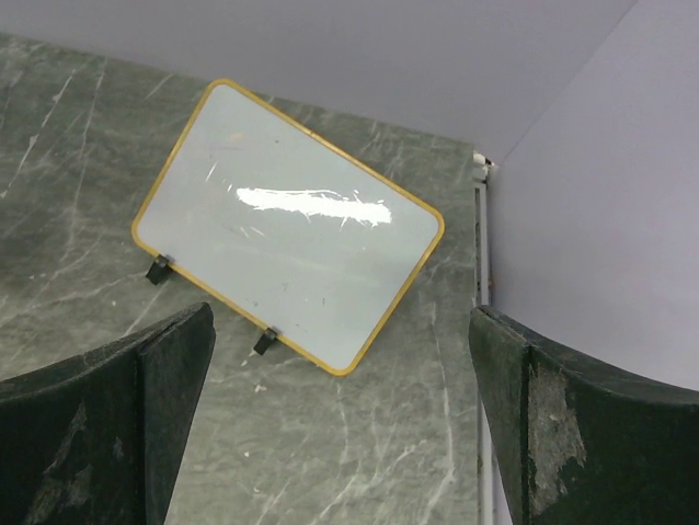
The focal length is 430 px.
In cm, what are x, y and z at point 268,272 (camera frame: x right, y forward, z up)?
(-8.8, 47.6, -1.1)

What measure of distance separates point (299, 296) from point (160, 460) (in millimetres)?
367

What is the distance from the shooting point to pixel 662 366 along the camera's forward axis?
12.98 inches

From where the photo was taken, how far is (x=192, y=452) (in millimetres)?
441

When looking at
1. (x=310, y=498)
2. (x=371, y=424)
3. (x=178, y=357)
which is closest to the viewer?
(x=178, y=357)

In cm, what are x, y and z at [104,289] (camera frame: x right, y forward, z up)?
(-27.7, 49.0, -3.1)

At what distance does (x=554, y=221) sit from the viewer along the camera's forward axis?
512 millimetres

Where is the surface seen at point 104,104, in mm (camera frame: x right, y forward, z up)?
(-336, 590, 216)

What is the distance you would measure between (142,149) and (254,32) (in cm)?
21.3

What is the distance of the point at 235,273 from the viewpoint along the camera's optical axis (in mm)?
480

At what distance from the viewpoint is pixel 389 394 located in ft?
1.650

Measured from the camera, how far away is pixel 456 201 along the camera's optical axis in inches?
25.16

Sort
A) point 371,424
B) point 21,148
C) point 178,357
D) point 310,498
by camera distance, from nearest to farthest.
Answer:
point 178,357, point 310,498, point 371,424, point 21,148

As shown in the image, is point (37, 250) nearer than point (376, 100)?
Yes

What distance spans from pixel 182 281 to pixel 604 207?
47.0cm

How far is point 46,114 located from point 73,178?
109 mm

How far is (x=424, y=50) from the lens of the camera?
21.46 inches

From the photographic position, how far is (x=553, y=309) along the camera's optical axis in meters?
0.480

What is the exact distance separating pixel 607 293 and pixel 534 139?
0.284m

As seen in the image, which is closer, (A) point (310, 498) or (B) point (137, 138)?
(A) point (310, 498)

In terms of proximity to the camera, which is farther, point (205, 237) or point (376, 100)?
point (376, 100)

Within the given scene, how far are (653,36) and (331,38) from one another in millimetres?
357

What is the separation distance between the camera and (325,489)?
450 mm
